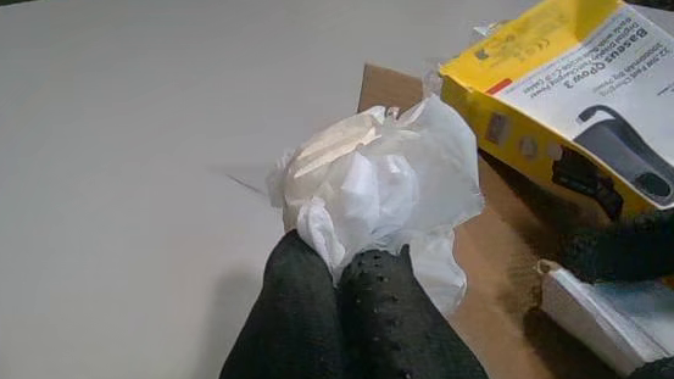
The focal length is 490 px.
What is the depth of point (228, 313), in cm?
21.2
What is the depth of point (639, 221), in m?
0.20
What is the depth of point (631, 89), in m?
0.26
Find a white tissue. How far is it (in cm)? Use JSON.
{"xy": [377, 183], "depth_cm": 9.5}
